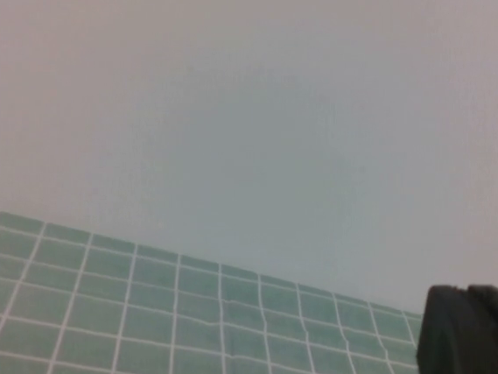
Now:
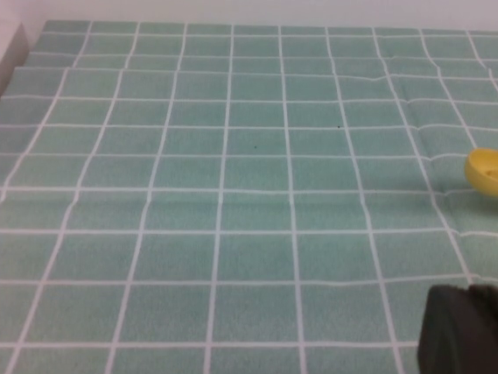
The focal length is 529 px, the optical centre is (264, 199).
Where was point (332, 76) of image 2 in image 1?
[171, 314]
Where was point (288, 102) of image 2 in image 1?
[122, 339]
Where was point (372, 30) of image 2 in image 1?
[219, 266]
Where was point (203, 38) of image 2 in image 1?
[59, 243]
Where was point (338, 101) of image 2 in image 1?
[170, 345]
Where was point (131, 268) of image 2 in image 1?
out of view
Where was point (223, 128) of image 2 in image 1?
[49, 362]
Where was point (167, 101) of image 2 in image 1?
[0, 316]
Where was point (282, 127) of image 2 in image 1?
[109, 370]
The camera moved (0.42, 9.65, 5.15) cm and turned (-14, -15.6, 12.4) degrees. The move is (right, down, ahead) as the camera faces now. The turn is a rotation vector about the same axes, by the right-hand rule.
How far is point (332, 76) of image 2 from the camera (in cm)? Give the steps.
Match in image 1: (171, 314)
Lens distortion: small
Corrected for the turn = (171, 314) rotated by (14, 15.6, -12.4) degrees = (328, 184)
Shift in y = 184 - 76 = 108 px
Pixels from centre = 184 - 199 = -15 px
Depth = (focal length * move down - pixels from centre * move ahead) / shift = (529 * 9.65 - (-15) * 5.15) / 108 = (5104.85 - (-77.25)) / 108 = 5182.1 / 108 = 48.0 cm
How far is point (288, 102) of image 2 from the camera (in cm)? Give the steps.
Match in image 1: (122, 339)
Lens distortion: small
Corrected for the turn = (122, 339) rotated by (14, 15.6, -12.4) degrees = (289, 215)
Shift in y = 215 - 102 = 113 px
Pixels from centre = 215 - 199 = 16 px
Depth = (focal length * move down - pixels from centre * move ahead) / shift = (529 * 9.65 - 16 * 5.15) / 113 = (5104.85 - 82.4) / 113 = 5022.45 / 113 = 44.4 cm
